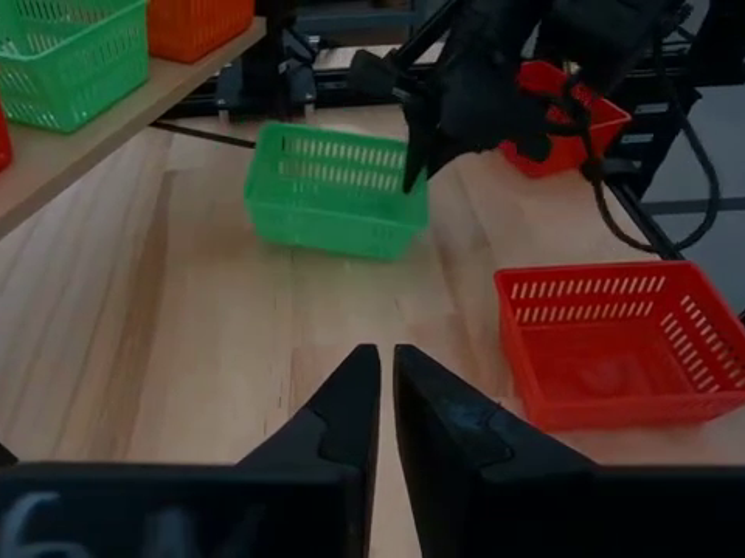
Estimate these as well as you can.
If the orange basket near <193, 25> were knocked straight sideways toward the farther of the photo's left and right edges, which edge would it head for, right or left?
right

With the gripper at the image centre, which of its sides is less likely to bump the red basket near <634, 354>, left or right?
left

